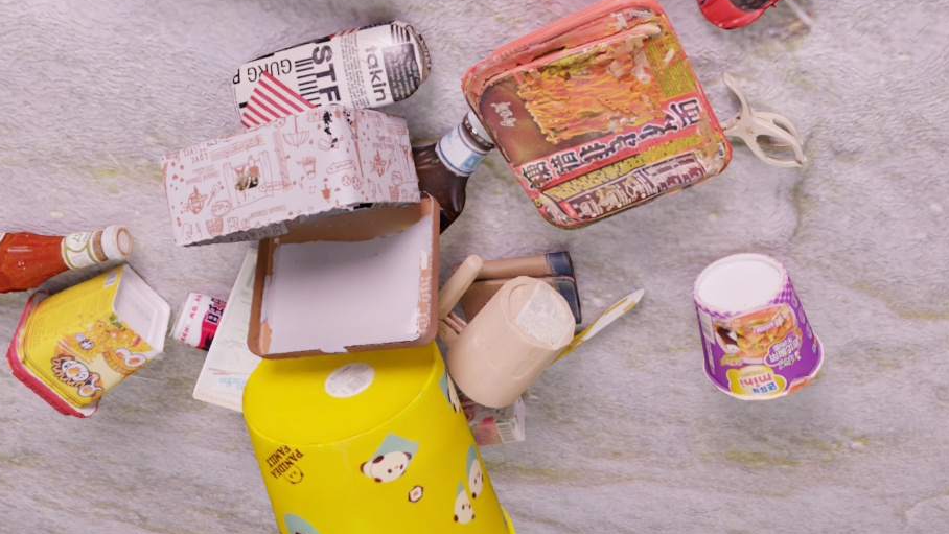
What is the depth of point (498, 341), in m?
0.85
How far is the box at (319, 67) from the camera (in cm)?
78.3
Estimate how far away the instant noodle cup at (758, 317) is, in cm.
88.3
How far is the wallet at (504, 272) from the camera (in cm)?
93.3
